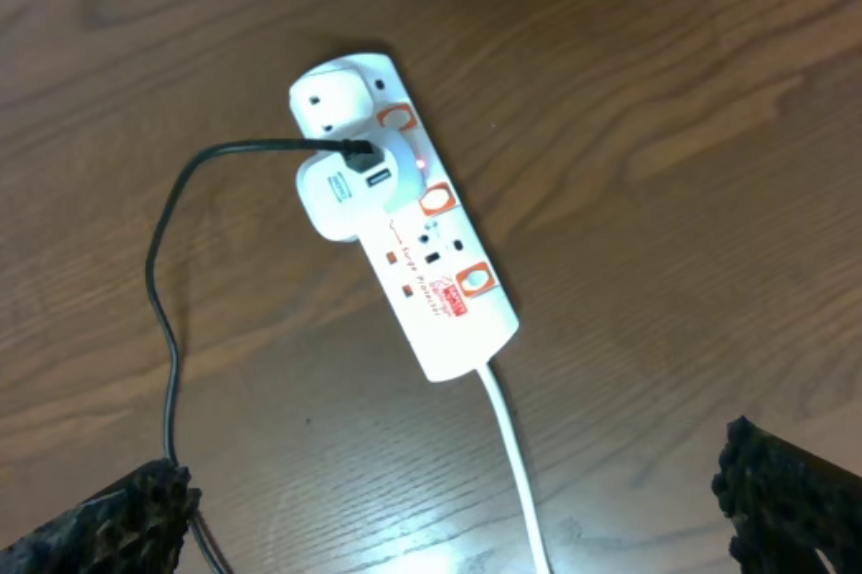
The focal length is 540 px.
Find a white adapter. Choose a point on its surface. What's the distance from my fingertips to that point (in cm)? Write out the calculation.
Where the fingertips would meet: at (429, 487), depth ≈ 9.5 cm
White adapter: at (390, 205), depth ≈ 29.3 cm
Forward = object depth - fingertip depth = 29.3 - 9.5 = 19.8 cm
Right of the fingertips ≈ -2.2 cm
Down from the fingertips ≈ -8.2 cm
Straight-line distance = √(forward² + right² + down²) = √(19.8² + (-2.2)² + (-8.2)²) = 21.5 cm
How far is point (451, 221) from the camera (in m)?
0.322
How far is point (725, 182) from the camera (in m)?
0.332
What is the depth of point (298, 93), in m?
0.322
